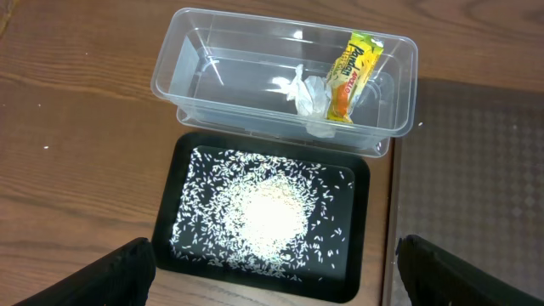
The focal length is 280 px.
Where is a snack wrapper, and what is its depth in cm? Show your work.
Position in the image: (348, 76)
Endpoints: (331, 69), (365, 84)
Size in the image = √((365 - 331)² + (84 - 69)²) = 37 px
True size ≈ 5.1 cm
Depth = focal length × true size / size in the image = 280 × 5.1 / 37 = 38.6 cm
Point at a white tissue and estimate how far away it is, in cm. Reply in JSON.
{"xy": [310, 94], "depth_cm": 38.6}
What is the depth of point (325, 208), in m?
0.39
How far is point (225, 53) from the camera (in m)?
0.45
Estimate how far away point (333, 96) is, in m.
0.39
